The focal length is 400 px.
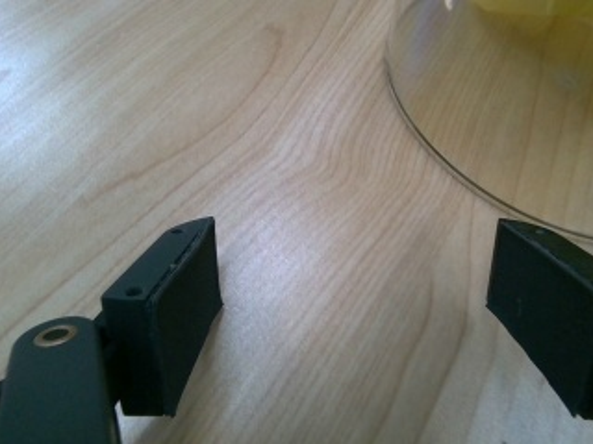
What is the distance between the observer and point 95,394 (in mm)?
54

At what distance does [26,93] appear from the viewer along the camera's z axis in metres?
0.14

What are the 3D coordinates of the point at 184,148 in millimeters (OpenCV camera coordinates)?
(-35, -23, 129)

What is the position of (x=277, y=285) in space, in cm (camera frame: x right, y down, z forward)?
(-0.5, 1.7, 10.9)

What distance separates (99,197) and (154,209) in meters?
0.02

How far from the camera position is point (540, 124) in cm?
14.2

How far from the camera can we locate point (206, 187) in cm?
12.3

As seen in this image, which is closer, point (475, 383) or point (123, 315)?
point (123, 315)

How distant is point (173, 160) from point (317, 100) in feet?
0.18

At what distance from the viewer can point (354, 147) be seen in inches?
5.23

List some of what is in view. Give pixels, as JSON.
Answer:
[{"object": "clear round container", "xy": [527, 139]}]

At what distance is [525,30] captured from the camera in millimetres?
168

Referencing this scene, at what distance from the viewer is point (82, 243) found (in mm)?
113

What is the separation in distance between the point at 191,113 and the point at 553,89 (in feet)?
0.45

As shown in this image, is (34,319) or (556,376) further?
(34,319)

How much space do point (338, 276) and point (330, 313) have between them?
0.42 inches

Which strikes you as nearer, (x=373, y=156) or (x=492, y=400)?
(x=492, y=400)

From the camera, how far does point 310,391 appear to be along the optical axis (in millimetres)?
97
